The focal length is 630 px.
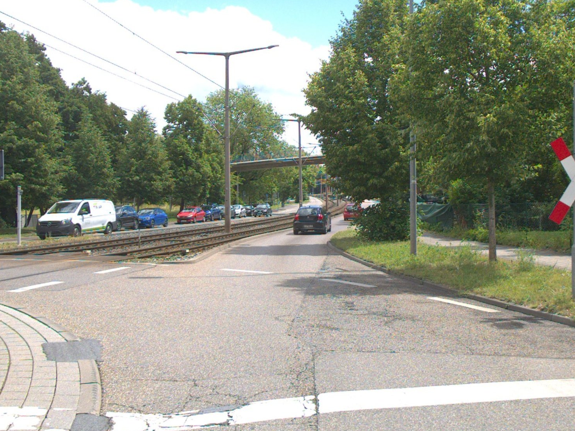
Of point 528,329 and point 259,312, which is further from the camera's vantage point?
point 259,312

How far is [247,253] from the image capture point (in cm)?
2045

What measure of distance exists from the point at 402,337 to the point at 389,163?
1596 cm

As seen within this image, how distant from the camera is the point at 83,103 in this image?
58.7 meters

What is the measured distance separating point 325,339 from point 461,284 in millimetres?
4978

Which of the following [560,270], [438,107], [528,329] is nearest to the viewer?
[528,329]

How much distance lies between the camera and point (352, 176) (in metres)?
22.5

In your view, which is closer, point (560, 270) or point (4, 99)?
point (560, 270)

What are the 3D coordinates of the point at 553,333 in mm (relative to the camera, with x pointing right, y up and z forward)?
(3333, -1405, 7804)

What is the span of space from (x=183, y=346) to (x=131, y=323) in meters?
1.41

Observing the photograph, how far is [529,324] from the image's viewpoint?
27.5 feet

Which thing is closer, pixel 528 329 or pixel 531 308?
pixel 528 329

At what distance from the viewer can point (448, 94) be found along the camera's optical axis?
12713mm

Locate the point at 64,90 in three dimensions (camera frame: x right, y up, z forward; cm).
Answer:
(-1916, 1024, 5449)

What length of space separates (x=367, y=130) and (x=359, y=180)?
1818mm

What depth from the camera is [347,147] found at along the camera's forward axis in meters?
21.1

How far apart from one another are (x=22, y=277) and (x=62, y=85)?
45.1 m

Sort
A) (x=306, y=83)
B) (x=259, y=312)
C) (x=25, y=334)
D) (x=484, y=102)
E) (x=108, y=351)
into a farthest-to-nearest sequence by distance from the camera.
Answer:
(x=306, y=83), (x=484, y=102), (x=259, y=312), (x=25, y=334), (x=108, y=351)

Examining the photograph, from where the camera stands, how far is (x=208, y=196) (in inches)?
2737

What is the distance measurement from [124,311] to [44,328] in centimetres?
161

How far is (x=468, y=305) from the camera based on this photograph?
382 inches

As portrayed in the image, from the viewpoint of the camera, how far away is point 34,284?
39.4 ft

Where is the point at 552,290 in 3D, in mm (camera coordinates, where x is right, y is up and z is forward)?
(4097, -1104, 9650)
